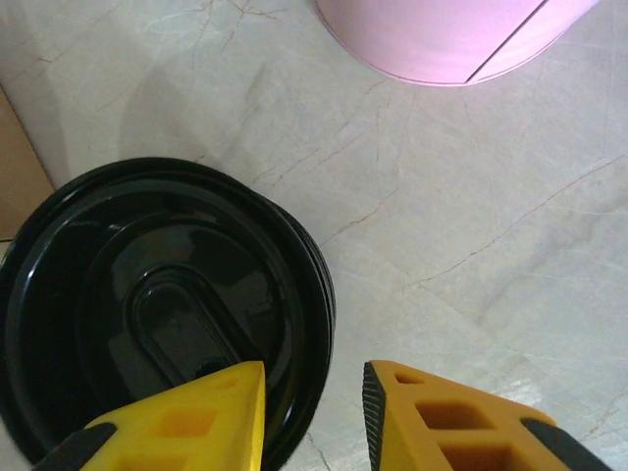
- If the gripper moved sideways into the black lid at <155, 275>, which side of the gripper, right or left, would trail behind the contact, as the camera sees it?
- Right.
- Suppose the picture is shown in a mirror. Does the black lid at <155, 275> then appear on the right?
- Yes.
